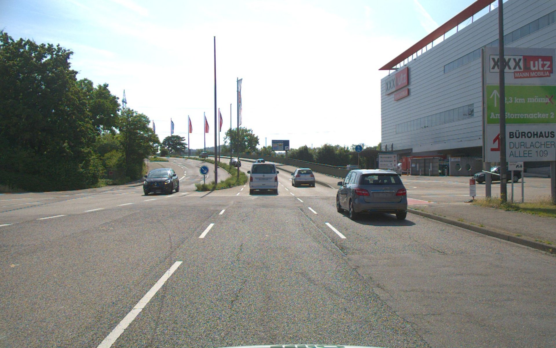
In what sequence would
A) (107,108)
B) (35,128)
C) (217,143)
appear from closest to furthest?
(217,143) → (35,128) → (107,108)

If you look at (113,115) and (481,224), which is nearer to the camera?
(481,224)

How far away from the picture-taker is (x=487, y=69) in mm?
18136

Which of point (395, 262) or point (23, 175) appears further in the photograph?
point (23, 175)

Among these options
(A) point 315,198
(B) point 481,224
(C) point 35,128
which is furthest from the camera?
(C) point 35,128

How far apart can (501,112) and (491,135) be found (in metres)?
0.97

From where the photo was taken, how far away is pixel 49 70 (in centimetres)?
4455

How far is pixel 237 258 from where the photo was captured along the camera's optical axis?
8.06 metres

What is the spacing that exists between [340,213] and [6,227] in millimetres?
10085

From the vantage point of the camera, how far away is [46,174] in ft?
140

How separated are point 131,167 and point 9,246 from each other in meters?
58.1

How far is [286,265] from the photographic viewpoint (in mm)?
7407

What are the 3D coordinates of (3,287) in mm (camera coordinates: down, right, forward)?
(1393, -3525, 5905)

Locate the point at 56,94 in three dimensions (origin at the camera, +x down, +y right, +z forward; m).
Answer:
(-7.65, -23.64, 48.90)

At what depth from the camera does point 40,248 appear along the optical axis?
29.2 feet

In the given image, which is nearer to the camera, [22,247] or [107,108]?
[22,247]

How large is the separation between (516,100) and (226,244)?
14.2 m

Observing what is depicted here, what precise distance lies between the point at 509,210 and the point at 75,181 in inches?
1637

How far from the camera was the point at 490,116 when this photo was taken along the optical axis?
18129mm

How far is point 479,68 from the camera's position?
18.4m

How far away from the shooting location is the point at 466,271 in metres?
6.86

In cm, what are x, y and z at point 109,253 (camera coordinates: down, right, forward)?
(143, -317, 855)

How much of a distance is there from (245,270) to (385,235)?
16.0 ft
